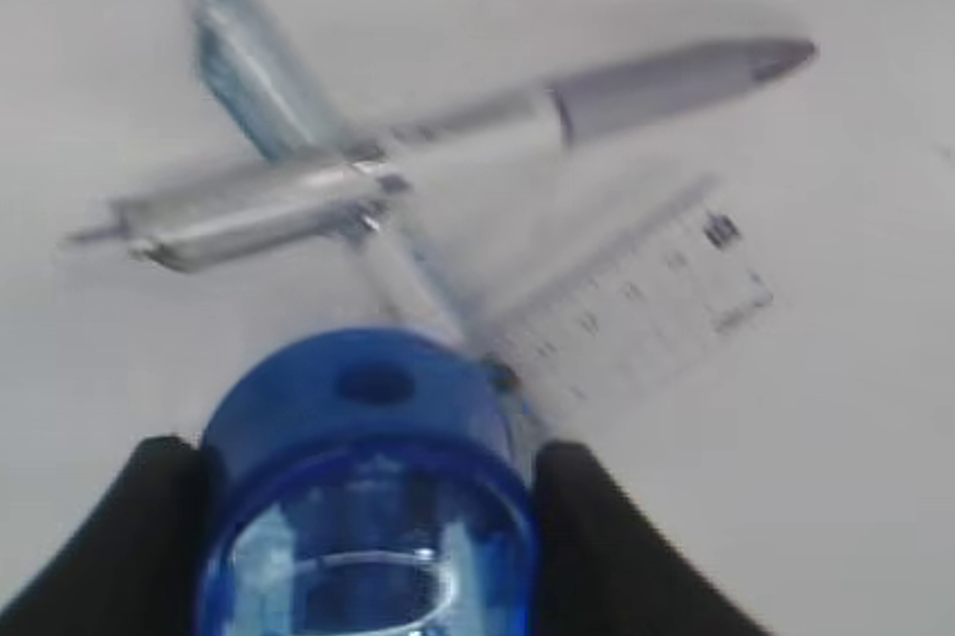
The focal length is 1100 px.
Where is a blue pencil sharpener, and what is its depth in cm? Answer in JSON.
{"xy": [371, 563], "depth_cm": 10.3}
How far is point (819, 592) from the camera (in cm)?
23.9
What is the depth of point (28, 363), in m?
0.222
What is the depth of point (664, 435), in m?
0.231
